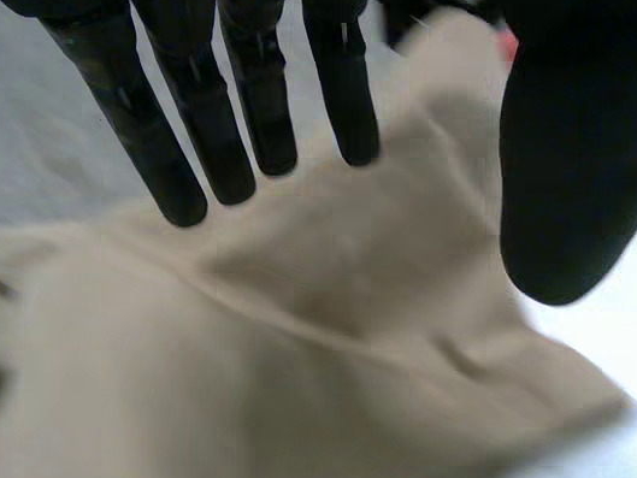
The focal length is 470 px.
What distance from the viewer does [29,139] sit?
634 millimetres

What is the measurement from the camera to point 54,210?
26.06 inches

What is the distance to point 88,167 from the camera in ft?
2.230

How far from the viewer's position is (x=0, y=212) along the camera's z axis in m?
0.625

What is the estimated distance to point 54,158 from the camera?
0.654 meters

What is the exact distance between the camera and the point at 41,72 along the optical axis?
0.634 m

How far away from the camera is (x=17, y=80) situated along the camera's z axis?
0.619 meters

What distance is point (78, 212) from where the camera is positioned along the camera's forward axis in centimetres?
67.9
